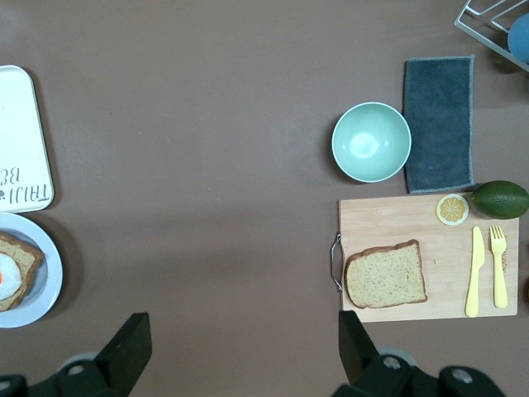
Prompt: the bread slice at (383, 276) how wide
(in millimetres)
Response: 143

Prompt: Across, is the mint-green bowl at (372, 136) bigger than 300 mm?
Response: No.

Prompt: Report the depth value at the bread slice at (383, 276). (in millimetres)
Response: 581

